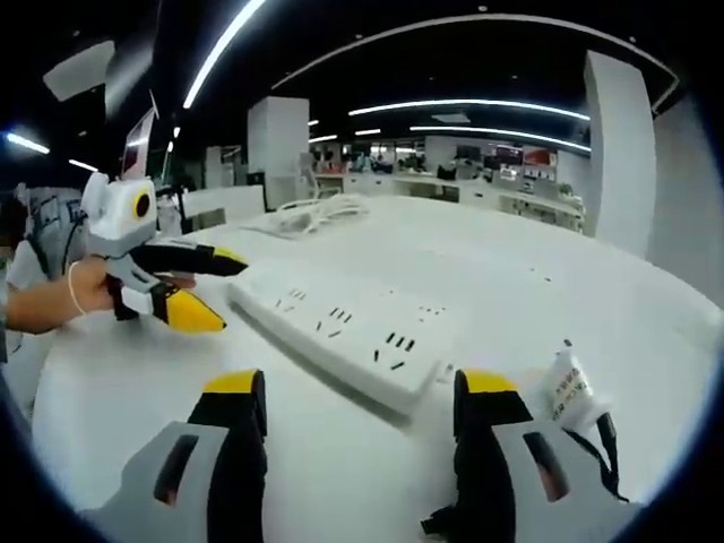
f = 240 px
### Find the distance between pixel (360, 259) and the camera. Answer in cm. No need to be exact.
33 cm

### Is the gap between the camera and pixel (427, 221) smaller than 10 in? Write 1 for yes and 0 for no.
0

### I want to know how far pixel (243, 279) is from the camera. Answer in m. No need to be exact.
0.21 m

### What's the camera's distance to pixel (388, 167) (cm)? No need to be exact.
383 cm

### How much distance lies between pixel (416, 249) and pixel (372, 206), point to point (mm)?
425 mm

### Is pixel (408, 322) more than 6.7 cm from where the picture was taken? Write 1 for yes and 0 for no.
1

